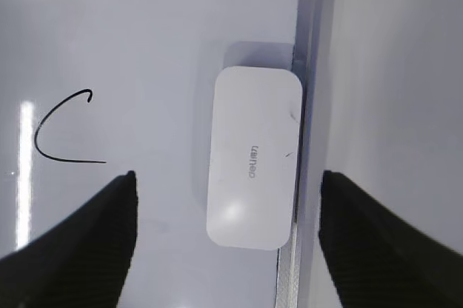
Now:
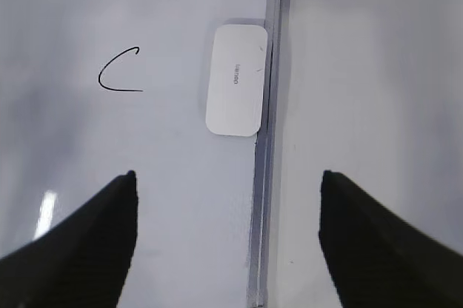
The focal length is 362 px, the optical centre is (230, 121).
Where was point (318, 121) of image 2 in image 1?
hidden
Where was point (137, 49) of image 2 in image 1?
[89, 93]
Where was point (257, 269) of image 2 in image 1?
out of view
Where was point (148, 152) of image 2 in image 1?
hidden
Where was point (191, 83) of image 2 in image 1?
[180, 149]
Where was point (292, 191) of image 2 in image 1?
[327, 294]
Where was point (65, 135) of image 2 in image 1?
[0, 226]
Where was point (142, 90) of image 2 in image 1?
[105, 162]
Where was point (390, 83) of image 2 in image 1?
out of view
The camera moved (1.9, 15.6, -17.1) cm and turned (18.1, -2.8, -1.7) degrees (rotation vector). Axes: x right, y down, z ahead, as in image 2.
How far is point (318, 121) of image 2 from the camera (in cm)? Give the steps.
In image 1: hidden, so can't triangulate
Depth ≈ 42.4 cm
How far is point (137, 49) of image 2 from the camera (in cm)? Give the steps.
In image 1: (89, 93)
Lens distortion: small
Corrected for the turn = (89, 93) rotated by (-18.1, 2.8, 1.7) degrees = (105, 205)
Disparity in y = 205 - 49 = 156 px
Pixels from centre = 205 - 121 = 84 px
Depth = (focal length * move down - pixels from centre * move ahead) / disparity = (362 * 15.6 - 84 * (-17.1)) / 156 = (5647.2 - (-1436.4)) / 156 = 7083.6 / 156 = 45.4 cm
